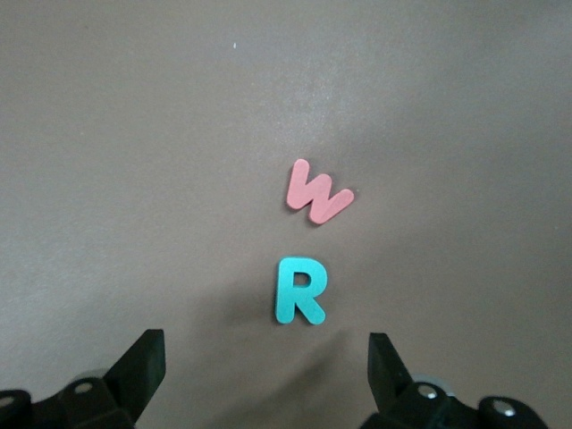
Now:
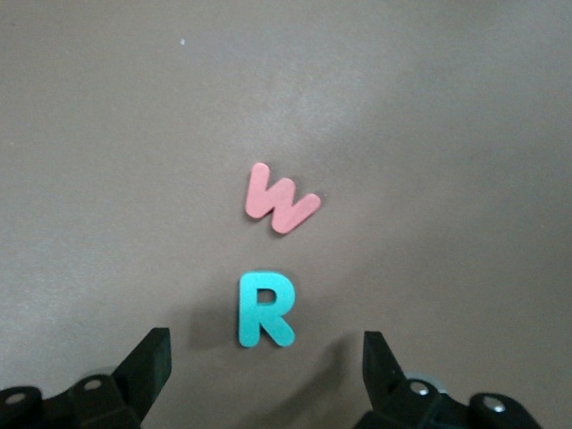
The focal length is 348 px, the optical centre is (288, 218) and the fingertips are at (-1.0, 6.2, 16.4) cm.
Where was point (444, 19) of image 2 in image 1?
[475, 30]
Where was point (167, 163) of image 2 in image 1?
[216, 156]
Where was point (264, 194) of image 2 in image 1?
[304, 187]
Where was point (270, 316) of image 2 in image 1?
[305, 297]
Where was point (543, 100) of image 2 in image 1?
[564, 110]
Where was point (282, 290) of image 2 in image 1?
[316, 275]
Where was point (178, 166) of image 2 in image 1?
[225, 160]
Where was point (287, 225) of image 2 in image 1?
[323, 216]
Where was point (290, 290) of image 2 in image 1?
[323, 274]
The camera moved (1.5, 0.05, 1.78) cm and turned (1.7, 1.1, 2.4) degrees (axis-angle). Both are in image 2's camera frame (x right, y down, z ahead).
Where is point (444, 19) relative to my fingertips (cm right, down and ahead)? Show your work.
Match in image 1: (475, 30)
Lens distortion: small
With the camera's turn undone = (475, 30) rotated by (-1.7, -1.1, -2.4) degrees = (456, 38)
Shift in y = 38 - 19 = 19 px
Pixels from centre = 38 - 218 = -180 px
Depth = (focal length * move down - pixels from centre * move ahead) / shift = (348 * 0.05 - (-180) * 1.78) / 19 = (17.4 - (-320.4)) / 19 = 337.8 / 19 = 17.8 cm
Right of the camera: about 8.0 cm
Down from the camera: about -10.4 cm
From the fingertips = (right, down, depth) - fingertips = (8.0, -10.4, 17.8) - (-1.0, 6.2, 16.4) = (9.0, -16.6, 1.4) cm
Between the fingers? no
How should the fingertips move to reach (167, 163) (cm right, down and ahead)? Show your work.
Match in image 1: (216, 156)
Lens distortion: small
With the camera's turn undone = (216, 156) rotated by (-1.7, -1.1, -2.4) degrees = (207, 170)
Shift in x = 207 - 167 = 40 px
Pixels from centre = 207 - 288 = -81 px
Depth = (focal length * move right - pixels from centre * move ahead) / shift = (348 * 1.5 - (-81) * 1.78) / 40 = (522 - (-144.18)) / 40 = 666.18 / 40 = 16.7 cm
Right of the camera = (x - centre x) * depth / focal length = (167 - 288) * 16.7 / 348 = -5.8 cm
Down from the camera = (y - centre y) * depth / focal length = (163 - 218) * 16.7 / 348 = -2.6 cm
From the fingertips = (right, down, depth) - fingertips = (-5.8, -2.6, 16.7) - (-1.0, 6.2, 16.4) = (-4.8, -8.8, 0.3) cm
Between the fingers? no
